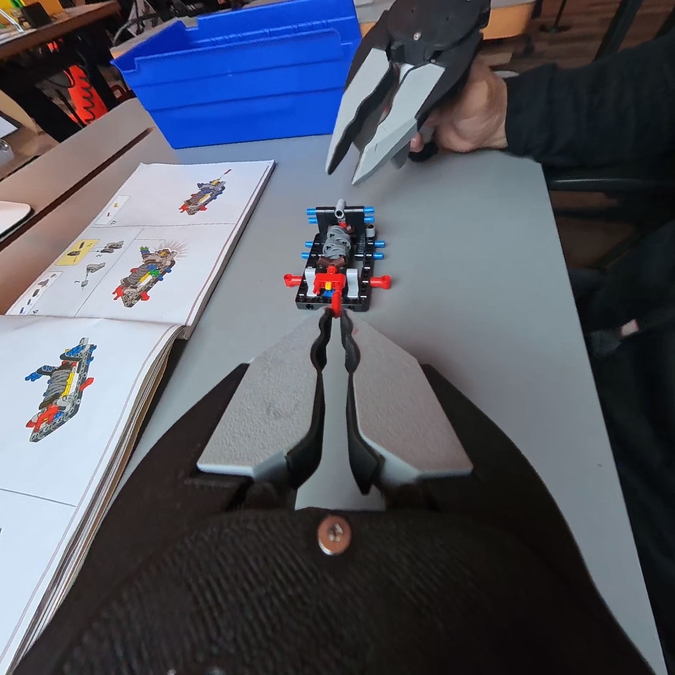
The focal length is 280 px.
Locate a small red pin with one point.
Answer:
(336, 302)

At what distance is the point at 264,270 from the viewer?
0.849ft

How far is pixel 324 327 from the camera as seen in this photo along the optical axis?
0.391ft

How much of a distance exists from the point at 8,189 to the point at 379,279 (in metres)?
0.583

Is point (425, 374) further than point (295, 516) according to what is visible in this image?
Yes

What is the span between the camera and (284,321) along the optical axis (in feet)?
0.730

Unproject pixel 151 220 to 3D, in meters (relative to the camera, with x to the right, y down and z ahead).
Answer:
(-0.211, -0.133, 0.322)

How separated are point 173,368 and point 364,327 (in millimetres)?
166

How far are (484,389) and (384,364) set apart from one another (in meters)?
0.112

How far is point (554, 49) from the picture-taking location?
2.288 m

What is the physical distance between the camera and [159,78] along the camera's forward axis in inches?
13.86

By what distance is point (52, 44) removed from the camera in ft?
4.640

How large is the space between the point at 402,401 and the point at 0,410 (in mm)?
284

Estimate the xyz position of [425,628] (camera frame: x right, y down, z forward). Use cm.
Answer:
(1.3, 4.1, 4.0)

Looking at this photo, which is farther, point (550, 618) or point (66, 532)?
point (66, 532)

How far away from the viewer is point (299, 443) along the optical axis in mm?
70

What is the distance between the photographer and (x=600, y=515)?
135 millimetres

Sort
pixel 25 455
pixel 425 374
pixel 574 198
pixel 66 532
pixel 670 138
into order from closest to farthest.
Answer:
pixel 425 374
pixel 66 532
pixel 25 455
pixel 670 138
pixel 574 198

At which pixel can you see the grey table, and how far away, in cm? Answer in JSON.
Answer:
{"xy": [456, 277], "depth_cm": 22.7}
